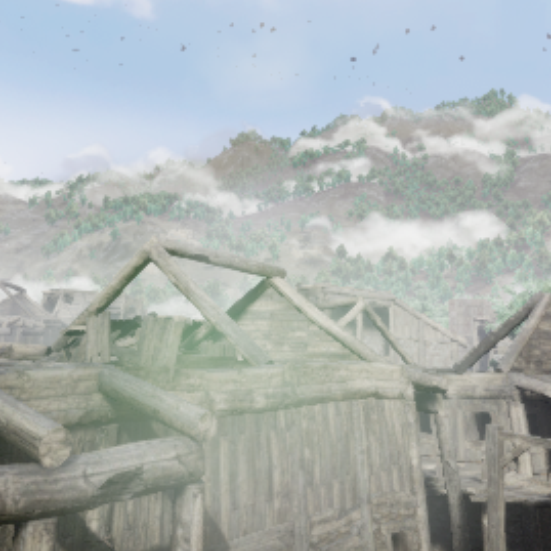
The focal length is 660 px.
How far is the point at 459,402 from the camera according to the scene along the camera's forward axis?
981 inches

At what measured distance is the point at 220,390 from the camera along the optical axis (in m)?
13.2

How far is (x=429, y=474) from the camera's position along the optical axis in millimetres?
23092

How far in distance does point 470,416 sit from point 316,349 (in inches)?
300

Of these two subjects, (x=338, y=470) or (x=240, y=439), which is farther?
(x=338, y=470)

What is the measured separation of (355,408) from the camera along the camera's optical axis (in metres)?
16.4

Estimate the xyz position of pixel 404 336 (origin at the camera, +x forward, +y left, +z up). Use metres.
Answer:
(50.40, -9.37, -4.05)

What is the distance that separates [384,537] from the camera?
55.2 feet

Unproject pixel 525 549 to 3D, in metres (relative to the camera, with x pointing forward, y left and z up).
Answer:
(22.78, -7.66, -8.12)

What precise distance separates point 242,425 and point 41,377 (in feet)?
15.0

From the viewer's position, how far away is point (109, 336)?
42.6 feet

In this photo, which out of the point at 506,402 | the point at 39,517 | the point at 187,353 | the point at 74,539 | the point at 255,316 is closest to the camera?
the point at 39,517

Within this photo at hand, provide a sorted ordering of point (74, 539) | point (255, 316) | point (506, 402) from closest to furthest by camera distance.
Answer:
point (74, 539) < point (255, 316) < point (506, 402)

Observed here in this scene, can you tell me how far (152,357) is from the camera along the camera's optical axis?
12466 mm

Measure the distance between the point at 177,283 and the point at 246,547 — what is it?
20.8ft

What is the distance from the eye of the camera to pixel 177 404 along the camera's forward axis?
9888 mm

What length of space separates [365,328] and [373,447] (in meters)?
33.9

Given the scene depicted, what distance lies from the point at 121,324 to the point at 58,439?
1258 cm

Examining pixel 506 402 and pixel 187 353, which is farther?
pixel 506 402

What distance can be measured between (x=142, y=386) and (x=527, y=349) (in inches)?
740

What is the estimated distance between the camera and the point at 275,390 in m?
14.4

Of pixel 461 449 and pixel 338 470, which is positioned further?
pixel 461 449

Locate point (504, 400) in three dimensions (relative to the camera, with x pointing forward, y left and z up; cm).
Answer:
(2368, -766, -393)
